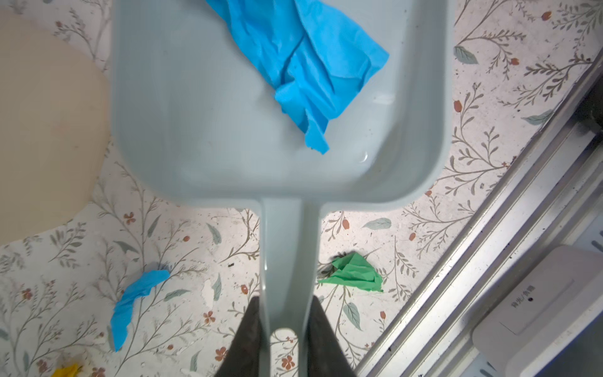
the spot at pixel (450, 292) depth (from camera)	22.7 centimeters.
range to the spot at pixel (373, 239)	22.7 centimeters.
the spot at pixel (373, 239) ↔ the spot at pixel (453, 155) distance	11.3 centimeters.
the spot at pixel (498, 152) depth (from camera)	21.0 centimeters.
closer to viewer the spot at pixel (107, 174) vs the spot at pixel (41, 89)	The spot at pixel (41, 89).
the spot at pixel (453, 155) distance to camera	21.3 centimeters.
